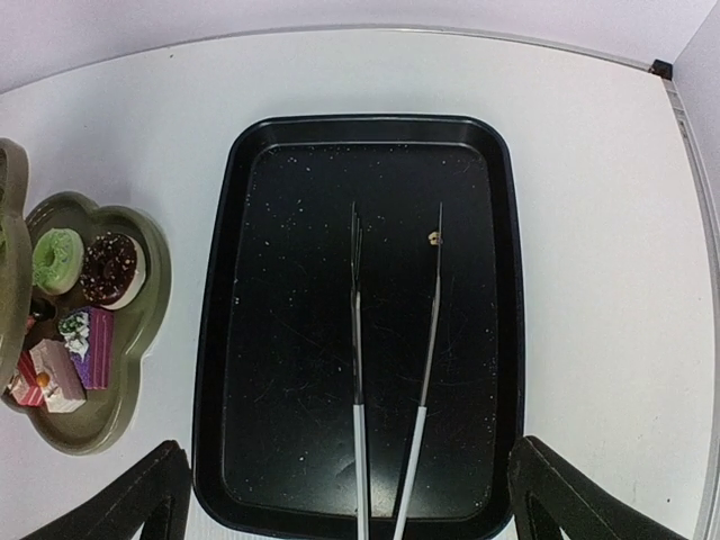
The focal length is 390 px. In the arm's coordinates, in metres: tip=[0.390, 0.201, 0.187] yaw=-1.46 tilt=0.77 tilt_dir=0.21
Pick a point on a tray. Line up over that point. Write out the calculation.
Tray: pixel (281, 371)
Going straight down, the gripper lands at: (376, 417)
Error right in the image ~ -0.072 m
Error up in the image ~ 0.035 m
Image right, in the arm's axes = (cos(yaw), sin(yaw)) = (cos(-1.46), sin(-1.46)) = (0.111, -0.994)
Image up, in the arm's axes = (-sin(yaw), cos(yaw)) = (0.994, 0.111)
Move = error right * image right + error up * image up = -0.072 * (0.111, -0.994) + 0.035 * (0.994, 0.111) = (0.027, 0.075) m
New position = tip + move = (0.390, 0.201) + (0.027, 0.075) = (0.417, 0.276) m
Distance to move = sqrt(0.027**2 + 0.075**2) = 0.080 m
Lined up to begin with (within 0.02 m)? 0.080 >= 0.02, so no
